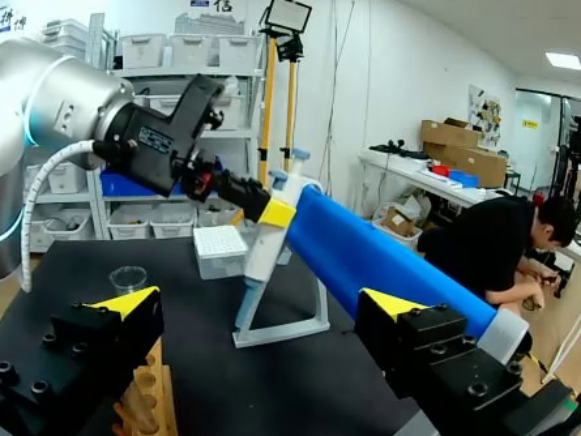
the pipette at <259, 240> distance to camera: 28.5 cm
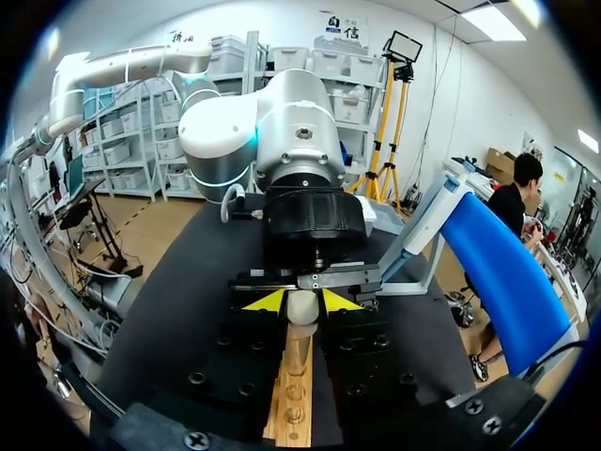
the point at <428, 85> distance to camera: 162.6 cm
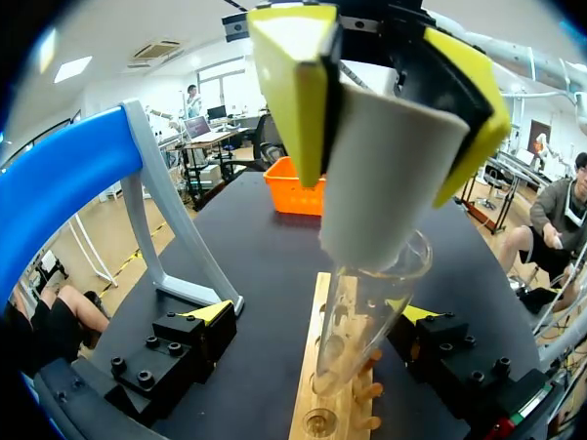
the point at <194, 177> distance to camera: 228.6 cm
